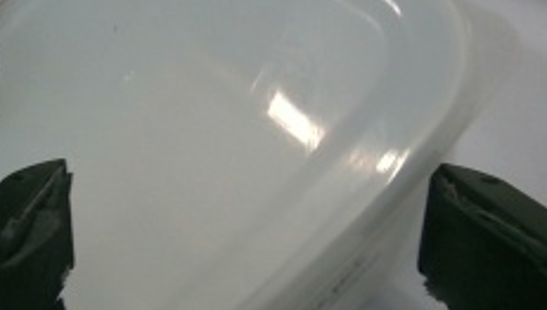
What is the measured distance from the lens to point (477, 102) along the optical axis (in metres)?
0.168

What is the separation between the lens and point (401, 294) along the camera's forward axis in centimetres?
14.7

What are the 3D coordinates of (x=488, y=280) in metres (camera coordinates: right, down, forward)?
(0.033, 0.019, 0.083)

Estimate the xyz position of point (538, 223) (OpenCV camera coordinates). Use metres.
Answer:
(0.038, 0.010, 0.080)

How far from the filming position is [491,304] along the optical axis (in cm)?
8.3

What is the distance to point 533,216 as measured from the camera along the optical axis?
0.083 m

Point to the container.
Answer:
(211, 119)

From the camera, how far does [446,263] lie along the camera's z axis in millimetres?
93

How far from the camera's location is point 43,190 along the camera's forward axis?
0.259 ft

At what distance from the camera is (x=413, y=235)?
0.154 metres

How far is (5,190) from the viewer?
77mm
